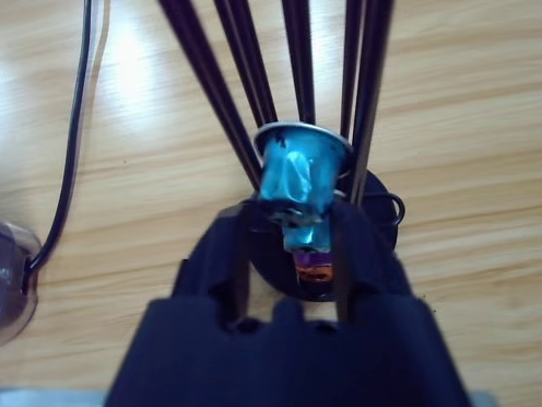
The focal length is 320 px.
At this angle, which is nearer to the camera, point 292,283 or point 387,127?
point 292,283

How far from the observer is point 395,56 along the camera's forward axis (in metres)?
0.290

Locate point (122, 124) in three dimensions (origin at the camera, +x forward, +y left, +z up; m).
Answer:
(0.301, 0.132, 0.070)

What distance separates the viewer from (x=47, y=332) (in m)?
0.238

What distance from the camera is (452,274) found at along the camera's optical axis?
0.213m

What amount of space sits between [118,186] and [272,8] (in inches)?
8.86

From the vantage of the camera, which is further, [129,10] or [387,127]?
[129,10]

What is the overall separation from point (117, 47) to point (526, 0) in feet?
1.291

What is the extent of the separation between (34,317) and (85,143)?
0.148 meters

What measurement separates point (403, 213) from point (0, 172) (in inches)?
13.49

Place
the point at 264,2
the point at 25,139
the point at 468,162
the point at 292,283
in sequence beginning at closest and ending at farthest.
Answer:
1. the point at 292,283
2. the point at 468,162
3. the point at 25,139
4. the point at 264,2

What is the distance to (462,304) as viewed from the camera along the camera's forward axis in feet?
0.673

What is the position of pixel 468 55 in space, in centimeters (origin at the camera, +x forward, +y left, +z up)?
(27.9, -17.1, 12.8)

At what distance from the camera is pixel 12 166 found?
0.983ft

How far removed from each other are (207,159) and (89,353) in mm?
167

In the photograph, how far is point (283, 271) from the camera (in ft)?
0.730

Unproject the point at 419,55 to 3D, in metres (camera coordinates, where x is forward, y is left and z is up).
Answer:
(0.287, -0.130, 0.130)

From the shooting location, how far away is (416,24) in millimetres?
300

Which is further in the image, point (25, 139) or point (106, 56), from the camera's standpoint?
point (106, 56)

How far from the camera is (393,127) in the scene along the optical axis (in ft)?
0.862

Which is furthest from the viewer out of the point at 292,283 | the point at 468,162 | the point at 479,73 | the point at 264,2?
the point at 264,2

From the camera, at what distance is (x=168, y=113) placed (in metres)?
0.298

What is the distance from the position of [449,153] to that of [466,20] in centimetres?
14.2
